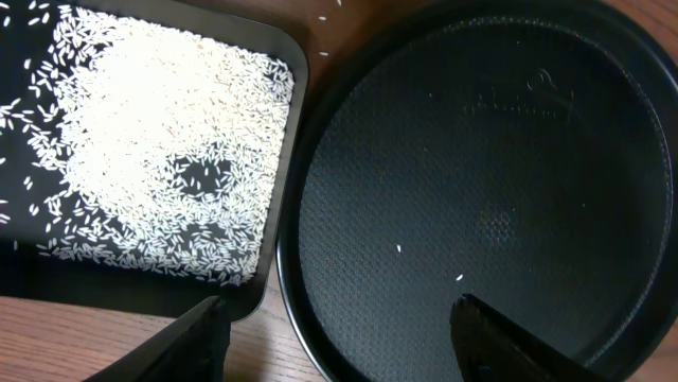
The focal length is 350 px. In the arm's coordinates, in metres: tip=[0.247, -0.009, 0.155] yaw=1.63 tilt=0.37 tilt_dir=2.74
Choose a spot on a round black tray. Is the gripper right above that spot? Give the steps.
Round black tray: at (478, 159)
Going straight down, the gripper lands at: (303, 208)
Gap right in the image ≈ 0.137 m
Gap up in the image ≈ 0.036 m
Image right, in the arm's axes = (cos(yaw), sin(yaw)) = (cos(1.63), sin(1.63)) = (-0.059, 0.998)
Image up, in the arm's axes = (-sin(yaw), cos(yaw)) = (-0.998, -0.059)
Move = gap right × image right + gap up × image up = 0.137 × (-0.059, 0.998) + 0.036 × (-0.998, -0.059) = (-0.044, 0.135) m
Goal = tip + move = (0.247, -0.009) + (-0.044, 0.135) = (0.203, 0.126) m
Length of the move = √((-0.044)² + 0.135²) = 0.142 m
Lined up (within 0.02 m)? 0.142 ≥ 0.02, so no
